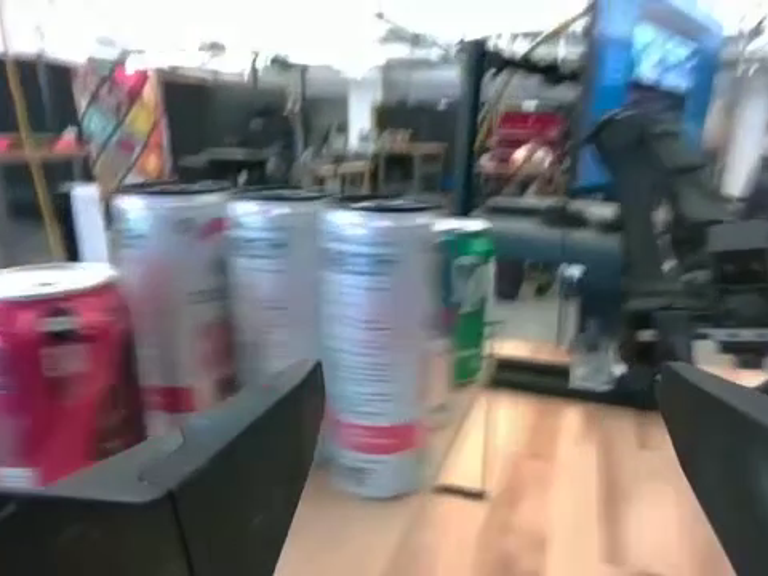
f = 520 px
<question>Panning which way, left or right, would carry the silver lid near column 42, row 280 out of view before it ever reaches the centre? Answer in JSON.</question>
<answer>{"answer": "right"}</answer>
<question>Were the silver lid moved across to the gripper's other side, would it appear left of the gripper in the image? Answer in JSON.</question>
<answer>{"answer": "no"}</answer>
